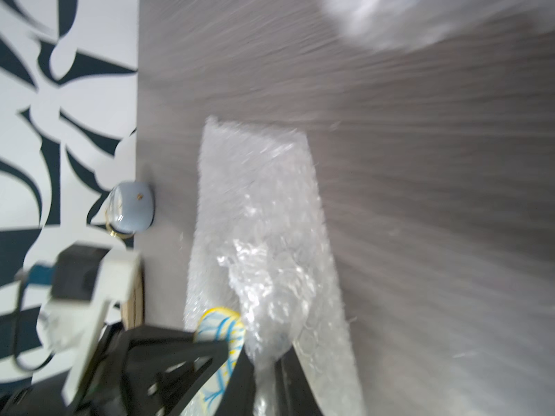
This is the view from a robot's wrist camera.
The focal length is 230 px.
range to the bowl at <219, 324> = 0.213 meters
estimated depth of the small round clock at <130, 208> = 0.394 meters
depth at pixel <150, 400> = 0.162 meters
